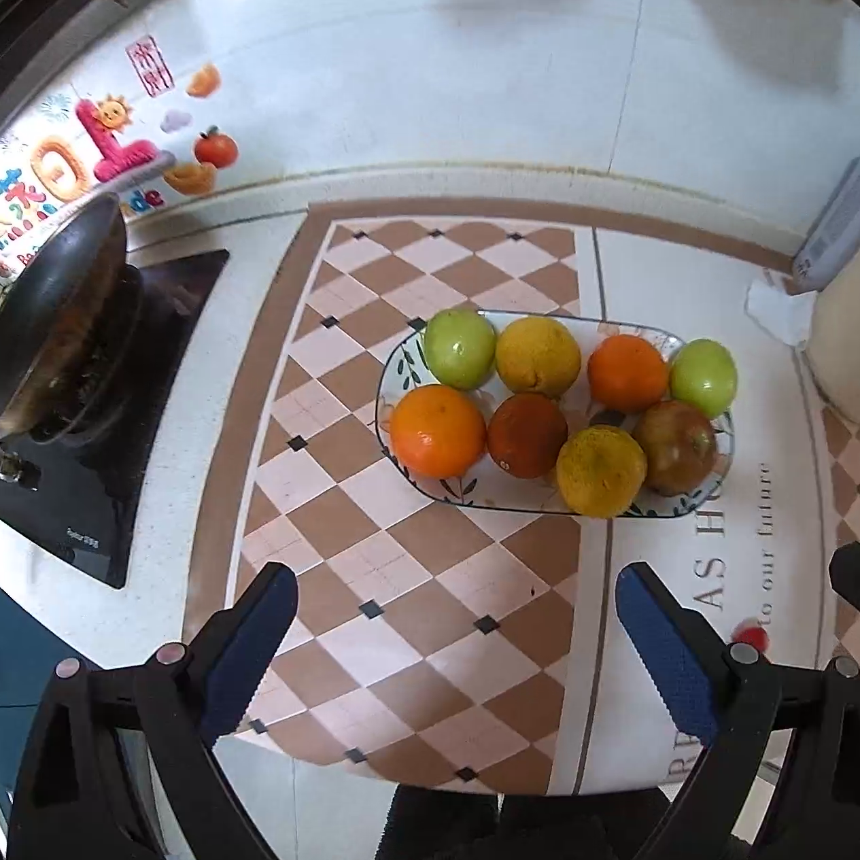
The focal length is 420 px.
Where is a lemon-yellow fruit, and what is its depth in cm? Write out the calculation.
Location: (600, 465)
Edge pixels: (578, 513), (620, 429)
Apparent size = √((620 - 578)² + (513 - 429)²) = 94 px
Actual size ≈ 5.6 cm
Distance = focal length × actual size / apparent size = 420 × 5.6 / 94 = 25.0 cm
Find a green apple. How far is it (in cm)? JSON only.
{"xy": [702, 370], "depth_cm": 25.4}
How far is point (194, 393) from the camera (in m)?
0.354
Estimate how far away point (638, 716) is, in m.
0.239
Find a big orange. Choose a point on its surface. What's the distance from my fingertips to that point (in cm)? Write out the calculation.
Where the fingertips would meet: at (453, 554), depth ≈ 13.1 cm
Big orange: at (438, 431), depth ≈ 26.0 cm
Forward = object depth - fingertip depth = 26.0 - 13.1 = 12.9 cm
Right of the fingertips ≈ -1.0 cm
Down from the fingertips ≈ -4.4 cm
Distance = √(forward² + right² + down²) = √(12.9² + (-1.0)² + (-4.4)²) = 13.7 cm
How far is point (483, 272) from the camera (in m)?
0.373
